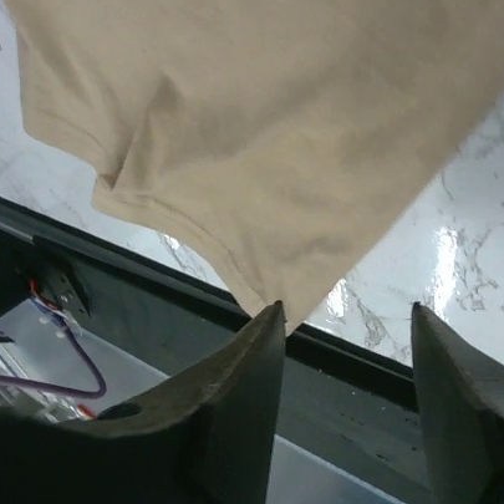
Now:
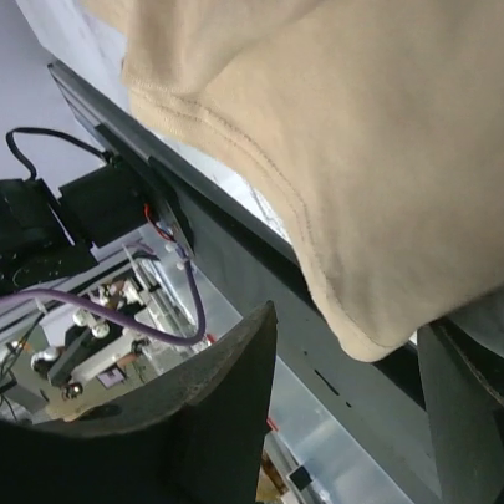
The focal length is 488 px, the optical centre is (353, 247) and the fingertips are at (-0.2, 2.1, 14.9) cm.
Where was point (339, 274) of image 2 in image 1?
[261, 286]
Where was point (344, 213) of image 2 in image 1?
[260, 250]
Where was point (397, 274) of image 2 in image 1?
[301, 276]
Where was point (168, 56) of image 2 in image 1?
[144, 175]
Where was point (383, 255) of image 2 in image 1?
[291, 269]
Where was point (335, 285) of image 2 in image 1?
[259, 294]
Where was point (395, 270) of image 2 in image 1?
[299, 275]
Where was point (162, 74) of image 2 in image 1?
[140, 184]
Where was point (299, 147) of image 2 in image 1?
[225, 217]
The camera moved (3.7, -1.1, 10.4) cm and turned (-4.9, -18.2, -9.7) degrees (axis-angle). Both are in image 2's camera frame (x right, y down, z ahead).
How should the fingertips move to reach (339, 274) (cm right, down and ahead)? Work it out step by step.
Same point in image 1: (261, 286)
Lens distortion: small
With the camera's turn undone = (261, 286) rotated by (4.9, 18.2, 9.7) degrees = (415, 241)
Shift in x = 415 - 339 = 76 px
Pixels from centre = 415 - 353 = 62 px
Depth = (focal length * move right - pixels from centre * move ahead) / shift = (488 * 3.7 - 62 * 10.4) / 76 = (1805.6 - 644.8) / 76 = 1160.8 / 76 = 15.3 cm
Right of the camera = (x - centre x) * depth / focal length = (339 - 353) * 15.3 / 488 = -0.4 cm
Down from the camera = (y - centre y) * depth / focal length = (274 - 247) * 15.3 / 488 = 0.8 cm
From the fingertips = (right, down, depth) - fingertips = (-0.4, 0.8, 15.3) - (-0.2, 2.1, 14.9) = (-0.2, -1.3, 0.4) cm
Between the fingers? maybe
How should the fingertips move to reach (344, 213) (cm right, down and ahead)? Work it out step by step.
Same point in image 1: (260, 250)
Lens distortion: small
With the camera's turn undone = (260, 250) rotated by (4.9, 18.2, 9.7) degrees = (420, 206)
Shift in x = 420 - 344 = 76 px
Pixels from centre = 420 - 353 = 67 px
Depth = (focal length * move right - pixels from centre * move ahead) / shift = (488 * 3.7 - 67 * 10.4) / 76 = (1805.6 - 696.8) / 76 = 1108.8 / 76 = 14.6 cm
Right of the camera = (x - centre x) * depth / focal length = (344 - 353) * 14.6 / 488 = -0.3 cm
Down from the camera = (y - centre y) * depth / focal length = (213 - 247) * 14.6 / 488 = -1.0 cm
From the fingertips = (right, down, depth) - fingertips = (-0.3, -1.0, 14.6) - (-0.2, 2.1, 14.9) = (-0.1, -3.1, -0.3) cm
Between the fingers? no
